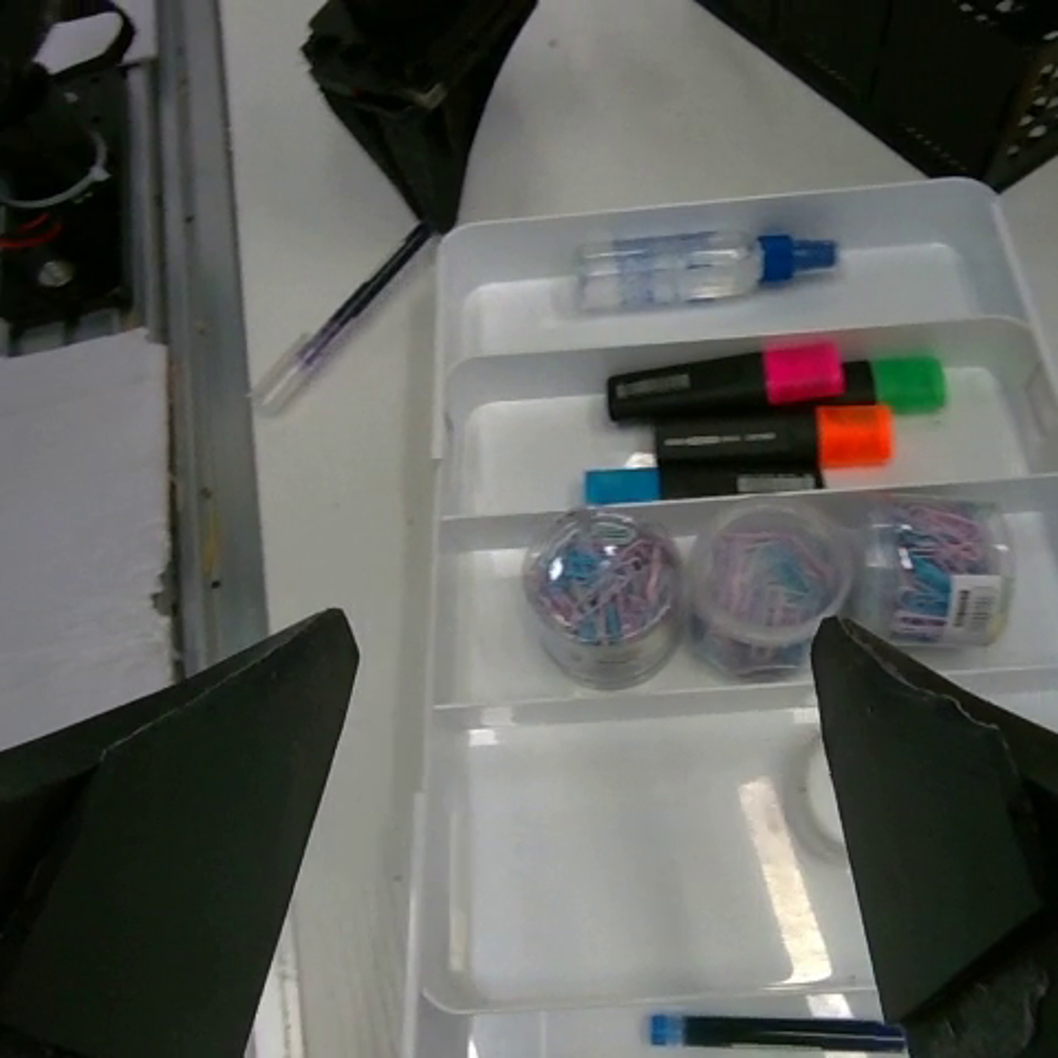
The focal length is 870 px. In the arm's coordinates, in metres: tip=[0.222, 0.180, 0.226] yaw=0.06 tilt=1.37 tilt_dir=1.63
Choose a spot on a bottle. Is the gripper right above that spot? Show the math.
Bottle: at (702, 265)
Spot straight below the gripper: (609, 833)
Error right in the picture ≈ 0.044 m
Error up in the picture ≈ 0.262 m
Picture right, in the arm's axes = (cos(yaw), sin(yaw)) = (cos(0.06), sin(0.06)) = (0.998, 0.060)
Picture up, in the arm's axes = (-sin(yaw), cos(yaw)) = (-0.060, 0.998)
Move = error right * picture right + error up * picture up = 0.044 * (0.998, 0.060) + 0.262 * (-0.060, 0.998) = (0.028, 0.264) m
Goal = tip + move = (0.222, 0.180) + (0.028, 0.264) = (0.250, 0.444) m
Length of the move = sqrt(0.028^2 + 0.264^2) = 0.265 m
Lined up (within 0.02 m)? 0.265 >= 0.02, so no
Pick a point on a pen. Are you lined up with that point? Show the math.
Pen: at (296, 369)
Spot straight below the gripper: (609, 833)
Error right in the picture ≈ -0.163 m
Error up in the picture ≈ 0.230 m
Picture right, in the arm's axes = (cos(yaw), sin(yaw)) = (cos(0.06), sin(0.06)) = (0.998, 0.060)
Picture up, in the arm's axes = (-sin(yaw), cos(yaw)) = (-0.060, 0.998)
Move = error right * picture right + error up * picture up = -0.163 * (0.998, 0.060) + 0.230 * (-0.060, 0.998) = (-0.176, 0.220) m
Goal = tip + move = (0.222, 0.180) + (-0.176, 0.220) = (0.046, 0.400) m
Length of the move = sqrt((-0.176)^2 + 0.220^2) = 0.282 m
Lined up (within 0.02 m)? 0.282 >= 0.02, so no
